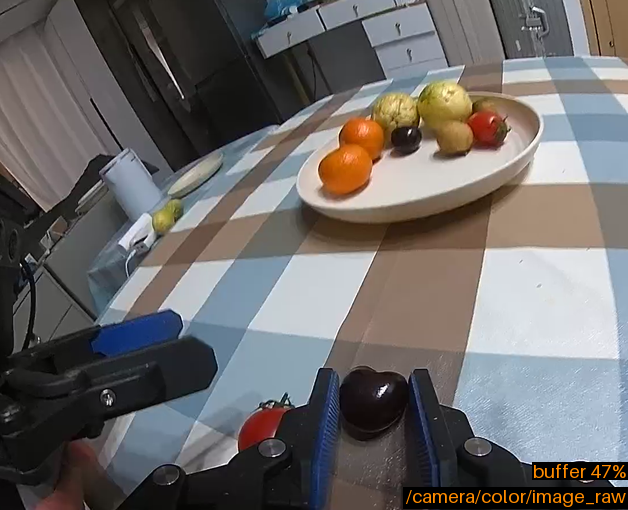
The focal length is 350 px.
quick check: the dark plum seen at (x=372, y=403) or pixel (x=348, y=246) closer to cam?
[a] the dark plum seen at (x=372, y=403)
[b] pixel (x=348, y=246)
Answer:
[a]
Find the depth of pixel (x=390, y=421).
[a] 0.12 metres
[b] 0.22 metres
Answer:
[a]
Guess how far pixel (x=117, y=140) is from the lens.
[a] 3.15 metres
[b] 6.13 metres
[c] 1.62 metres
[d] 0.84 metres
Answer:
[a]
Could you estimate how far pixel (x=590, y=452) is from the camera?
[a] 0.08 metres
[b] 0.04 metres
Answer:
[a]
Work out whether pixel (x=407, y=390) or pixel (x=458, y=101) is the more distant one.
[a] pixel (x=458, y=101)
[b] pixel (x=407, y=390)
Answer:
[a]
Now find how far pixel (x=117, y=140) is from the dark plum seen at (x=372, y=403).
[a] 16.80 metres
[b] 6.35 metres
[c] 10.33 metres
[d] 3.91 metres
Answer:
[d]
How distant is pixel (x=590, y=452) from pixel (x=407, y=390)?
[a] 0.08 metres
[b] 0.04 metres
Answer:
[a]
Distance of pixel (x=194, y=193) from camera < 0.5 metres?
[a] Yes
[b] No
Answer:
[b]
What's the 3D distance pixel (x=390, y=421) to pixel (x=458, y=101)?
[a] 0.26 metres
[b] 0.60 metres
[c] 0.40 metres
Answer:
[a]
